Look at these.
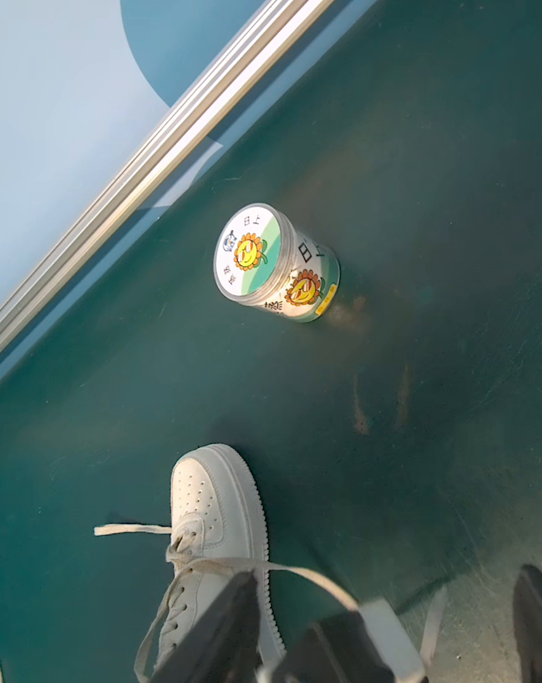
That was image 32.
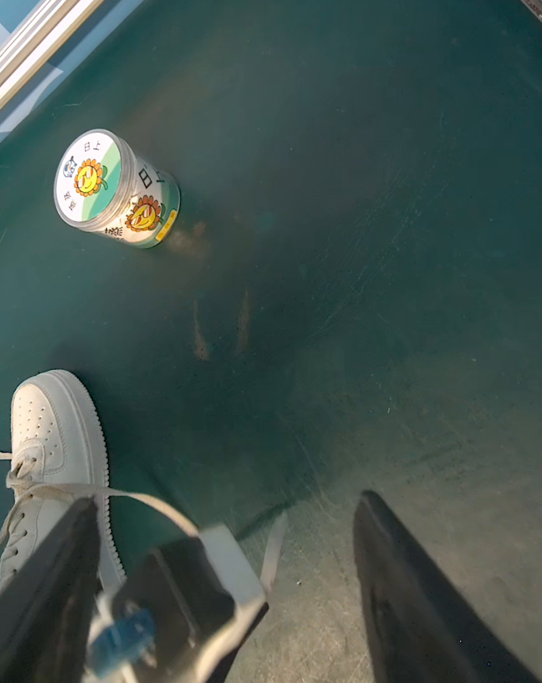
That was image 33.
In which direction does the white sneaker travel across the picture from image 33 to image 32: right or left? right
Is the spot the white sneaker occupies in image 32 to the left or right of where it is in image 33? right
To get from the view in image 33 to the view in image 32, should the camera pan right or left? left
